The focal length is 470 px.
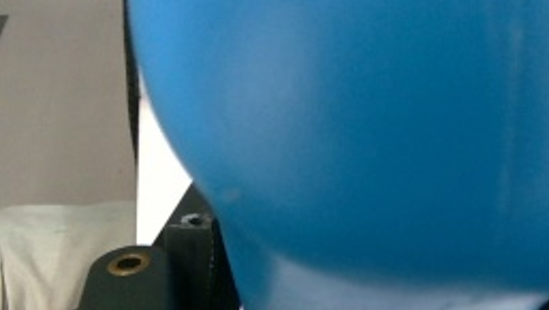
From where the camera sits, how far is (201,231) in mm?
84

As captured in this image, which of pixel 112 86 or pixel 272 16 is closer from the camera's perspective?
pixel 272 16

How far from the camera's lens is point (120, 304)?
64mm

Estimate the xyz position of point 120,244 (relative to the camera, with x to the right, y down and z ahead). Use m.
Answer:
(-0.153, 0.090, 0.481)

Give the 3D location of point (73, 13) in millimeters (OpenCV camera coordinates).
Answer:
(-672, -476, 1626)

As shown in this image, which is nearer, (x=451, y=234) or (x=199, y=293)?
(x=451, y=234)

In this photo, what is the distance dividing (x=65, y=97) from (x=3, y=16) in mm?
504

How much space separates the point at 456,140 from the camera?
4.2 centimetres

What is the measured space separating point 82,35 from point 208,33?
1.67 m

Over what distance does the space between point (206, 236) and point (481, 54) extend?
58 millimetres

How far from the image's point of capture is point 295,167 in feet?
0.15

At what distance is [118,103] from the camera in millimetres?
1349

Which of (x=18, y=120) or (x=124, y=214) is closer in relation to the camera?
(x=124, y=214)

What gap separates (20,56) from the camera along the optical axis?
1.49 m

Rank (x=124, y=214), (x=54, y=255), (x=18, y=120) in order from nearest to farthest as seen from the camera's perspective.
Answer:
(x=54, y=255)
(x=124, y=214)
(x=18, y=120)

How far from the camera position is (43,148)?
1.26 m

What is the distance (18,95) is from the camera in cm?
138.2

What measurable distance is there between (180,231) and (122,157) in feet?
3.94

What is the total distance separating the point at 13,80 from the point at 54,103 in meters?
0.18

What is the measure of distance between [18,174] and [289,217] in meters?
1.32

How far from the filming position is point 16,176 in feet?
3.94

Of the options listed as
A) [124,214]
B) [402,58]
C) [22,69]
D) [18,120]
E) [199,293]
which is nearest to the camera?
[402,58]

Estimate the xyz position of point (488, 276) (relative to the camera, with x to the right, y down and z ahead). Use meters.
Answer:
(0.022, 0.013, 0.046)
